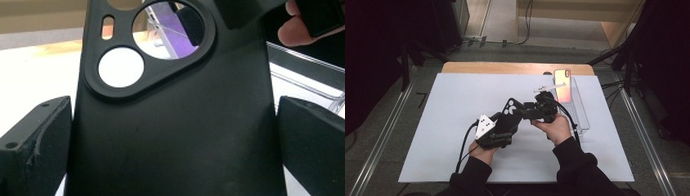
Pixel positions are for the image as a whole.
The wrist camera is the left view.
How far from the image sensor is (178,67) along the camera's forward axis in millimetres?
92

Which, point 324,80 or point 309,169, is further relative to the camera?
point 324,80

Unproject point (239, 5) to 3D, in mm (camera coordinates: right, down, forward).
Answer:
(21, -29, 84)

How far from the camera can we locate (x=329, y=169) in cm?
7.4

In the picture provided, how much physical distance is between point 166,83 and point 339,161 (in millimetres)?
55

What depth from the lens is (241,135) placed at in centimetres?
8.8

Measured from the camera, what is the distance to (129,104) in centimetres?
8.8

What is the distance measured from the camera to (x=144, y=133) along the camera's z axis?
0.085m

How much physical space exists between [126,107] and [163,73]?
0.69 inches

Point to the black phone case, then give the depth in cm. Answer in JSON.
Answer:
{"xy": [175, 161], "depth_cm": 8.3}

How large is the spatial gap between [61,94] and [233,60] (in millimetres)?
259

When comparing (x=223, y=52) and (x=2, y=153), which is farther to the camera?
(x=223, y=52)

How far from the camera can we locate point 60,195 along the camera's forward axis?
7.17 inches

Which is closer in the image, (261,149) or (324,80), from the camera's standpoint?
(261,149)

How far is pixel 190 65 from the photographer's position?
93 millimetres

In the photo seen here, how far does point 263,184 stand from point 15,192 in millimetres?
72

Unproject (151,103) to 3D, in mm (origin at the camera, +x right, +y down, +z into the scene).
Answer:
(-8, 2, 89)

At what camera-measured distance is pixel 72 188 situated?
3.06 inches
